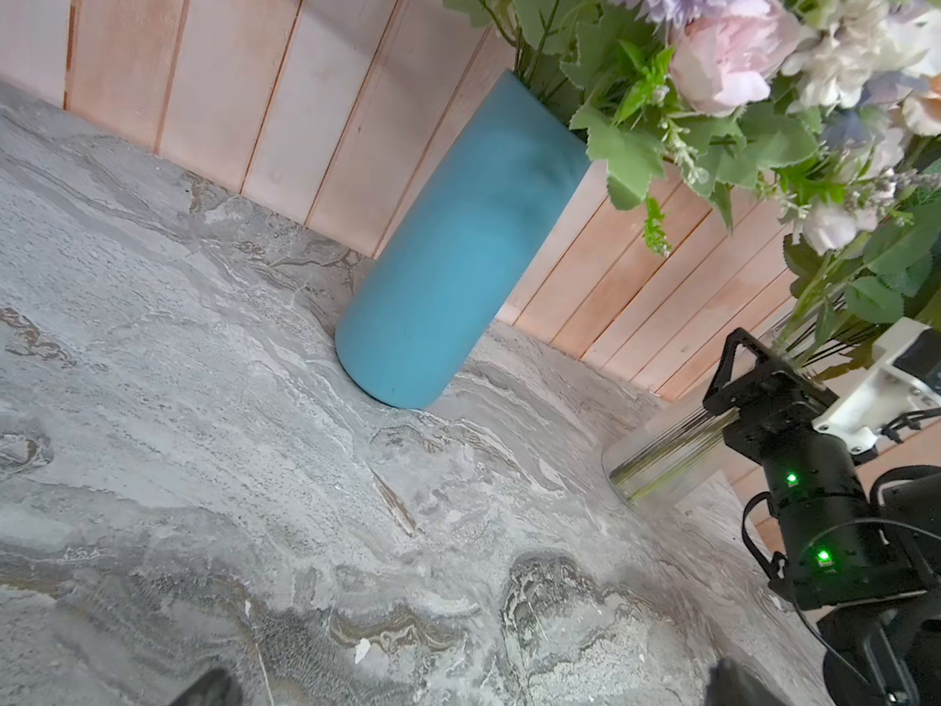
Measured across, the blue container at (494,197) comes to 8.3 centimetres.
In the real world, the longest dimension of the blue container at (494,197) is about 20.8 centimetres.
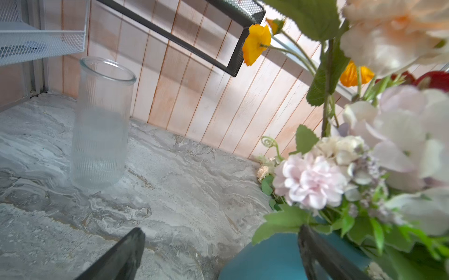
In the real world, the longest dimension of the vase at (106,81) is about 20.6 centimetres.
